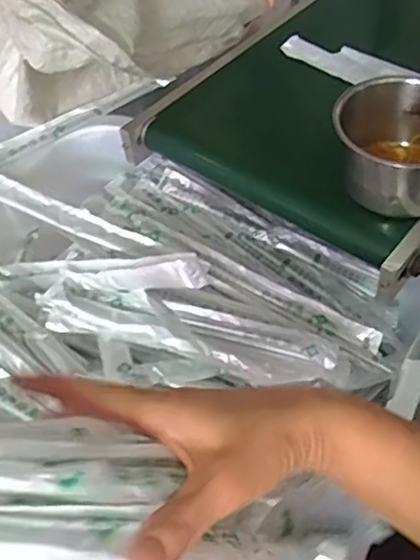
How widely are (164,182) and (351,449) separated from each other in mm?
474

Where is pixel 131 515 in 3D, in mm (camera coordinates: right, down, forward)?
(-33, 100, 268)

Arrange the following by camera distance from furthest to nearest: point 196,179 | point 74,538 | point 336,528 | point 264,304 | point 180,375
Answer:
point 196,179, point 264,304, point 180,375, point 336,528, point 74,538

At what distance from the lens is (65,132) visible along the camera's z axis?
726mm

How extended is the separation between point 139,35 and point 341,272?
1.085 ft

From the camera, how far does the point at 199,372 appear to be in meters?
0.572

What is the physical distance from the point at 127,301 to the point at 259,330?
5.27 inches

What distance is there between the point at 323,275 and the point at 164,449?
0.422 m

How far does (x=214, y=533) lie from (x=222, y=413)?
0.172 feet

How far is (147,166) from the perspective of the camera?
728mm

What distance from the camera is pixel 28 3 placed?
0.566 metres

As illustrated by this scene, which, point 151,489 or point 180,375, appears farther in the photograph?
point 180,375

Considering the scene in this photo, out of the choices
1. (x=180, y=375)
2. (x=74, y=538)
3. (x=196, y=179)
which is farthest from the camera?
(x=196, y=179)

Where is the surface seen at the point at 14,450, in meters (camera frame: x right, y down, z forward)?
(-0.078, 0.068, 0.255)

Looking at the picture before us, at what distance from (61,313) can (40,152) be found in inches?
8.88

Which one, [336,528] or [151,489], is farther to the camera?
[336,528]

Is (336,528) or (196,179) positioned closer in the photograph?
(336,528)

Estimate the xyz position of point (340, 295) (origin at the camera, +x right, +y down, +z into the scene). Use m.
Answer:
(0.145, 0.016, 0.667)

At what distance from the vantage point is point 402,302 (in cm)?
69.0

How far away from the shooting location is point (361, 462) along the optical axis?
0.288 meters

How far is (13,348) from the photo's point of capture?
0.568 m

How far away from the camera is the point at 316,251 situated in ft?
2.219

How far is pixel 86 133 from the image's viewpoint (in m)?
0.727
